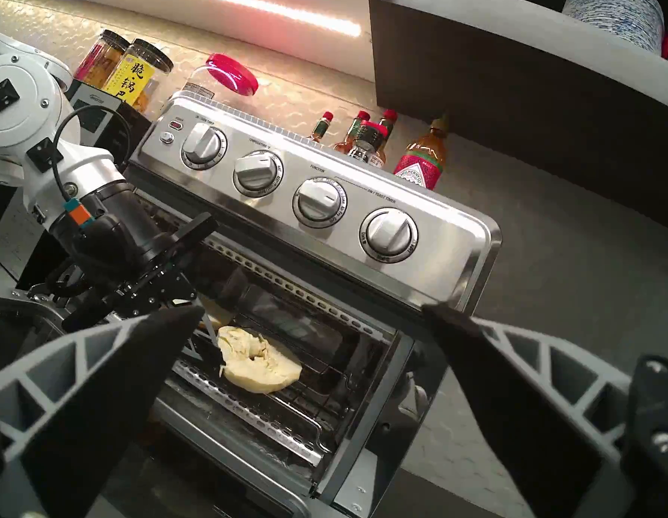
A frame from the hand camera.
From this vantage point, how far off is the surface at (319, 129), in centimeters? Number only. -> 59.8
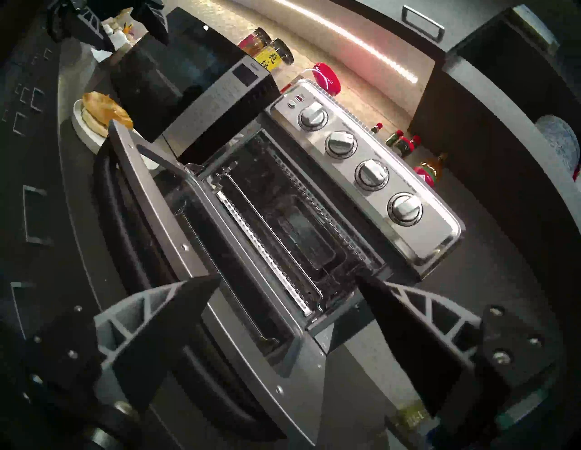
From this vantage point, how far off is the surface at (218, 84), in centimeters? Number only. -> 42.4
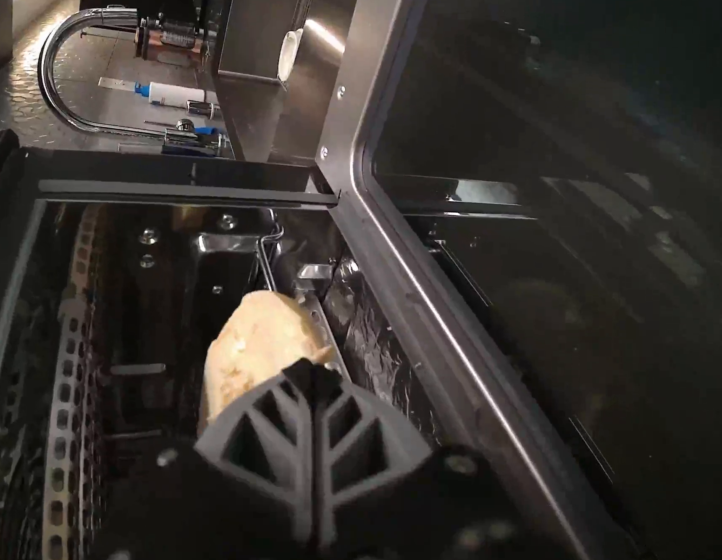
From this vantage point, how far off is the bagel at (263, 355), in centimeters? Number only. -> 13.8
